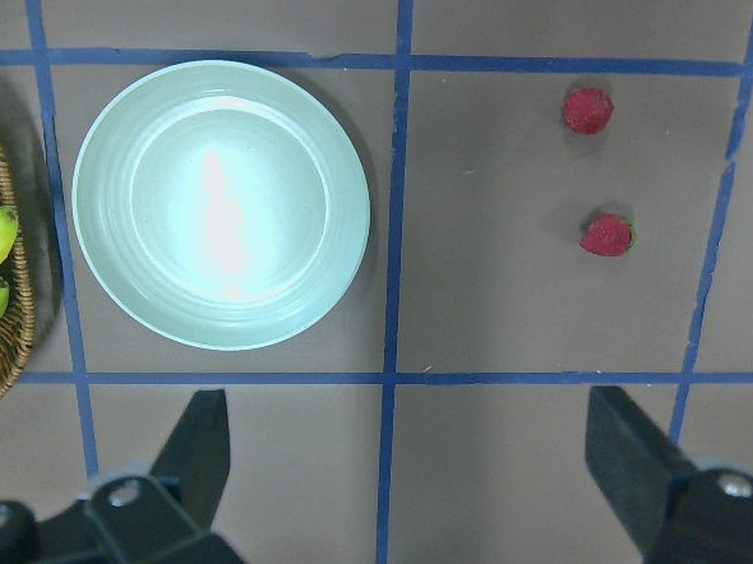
Suppose the image is cut in two down the middle and only the right piece is saved. Is the strawberry at pixel <610, 235> in the saved piece? Return JSON.
=> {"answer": "yes"}
If the strawberry at pixel <610, 235> slid a bit leftward in the camera's view, would the room between it and the gripper become larger or smaller? Return JSON.
=> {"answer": "smaller"}
Panning which way, right or left, would bring the plate at pixel <221, 207> through the centre of the view before it exits? Return JSON.
=> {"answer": "left"}
